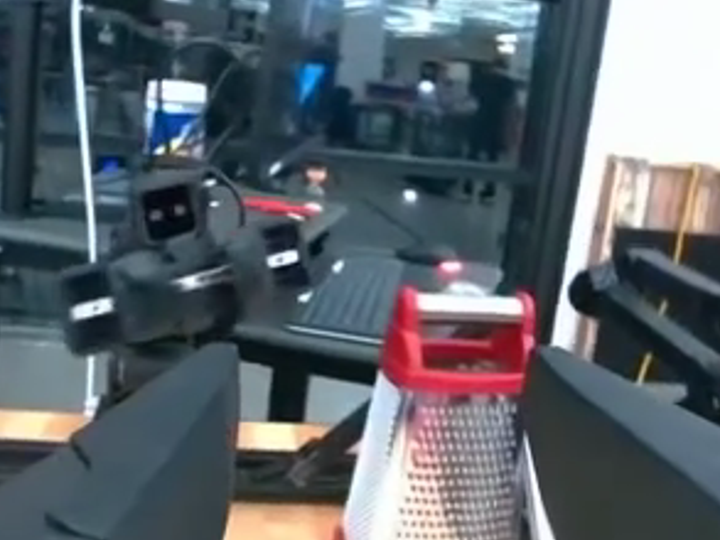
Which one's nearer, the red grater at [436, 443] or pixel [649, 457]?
pixel [649, 457]
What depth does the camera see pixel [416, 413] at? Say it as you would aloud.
sixty-two centimetres
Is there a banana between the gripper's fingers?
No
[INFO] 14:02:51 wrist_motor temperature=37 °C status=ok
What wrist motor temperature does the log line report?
37 °C
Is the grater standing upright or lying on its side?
Standing upright
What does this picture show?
A metal box grater with a red handle sits between two dark gripper fingers, with robot arm parts, a desk with a keyboard and large windows behind it.
